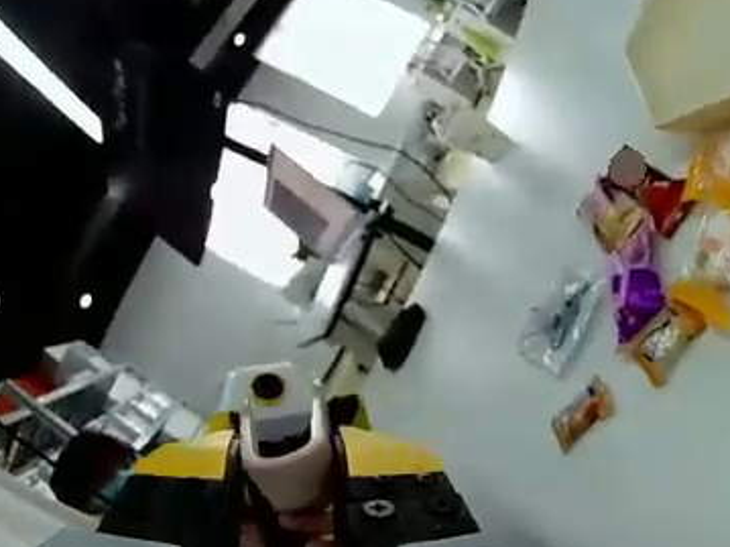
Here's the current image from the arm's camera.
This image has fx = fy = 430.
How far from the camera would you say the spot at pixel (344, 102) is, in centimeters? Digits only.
464.5
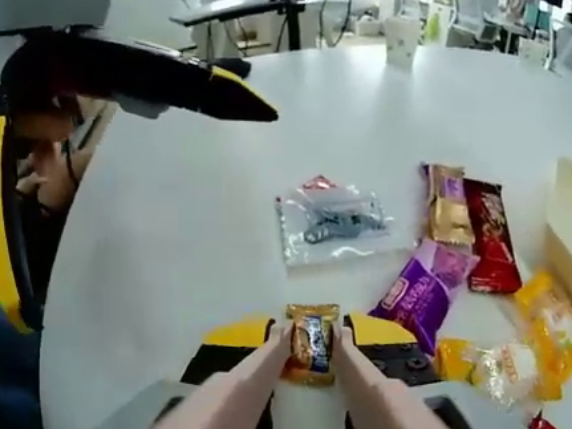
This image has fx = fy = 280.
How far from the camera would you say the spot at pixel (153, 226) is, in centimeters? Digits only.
19.8
